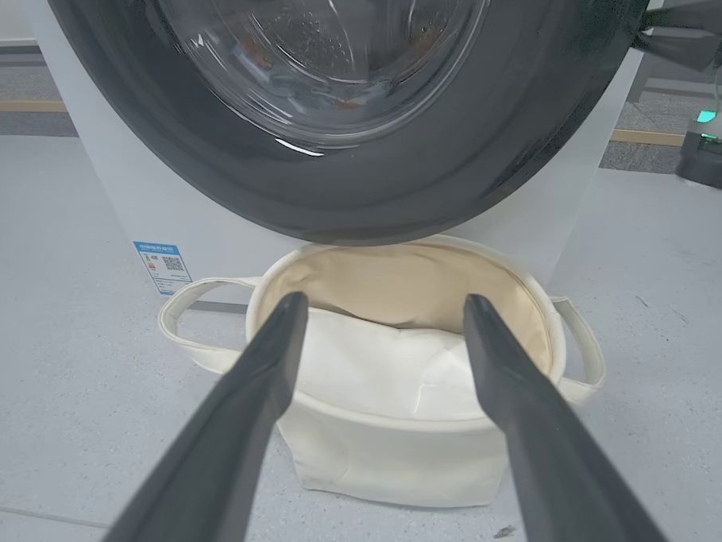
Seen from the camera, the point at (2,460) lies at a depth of 49.1 cm.
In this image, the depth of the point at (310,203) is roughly 42.8 cm.
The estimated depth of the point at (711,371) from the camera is 53.3 cm.
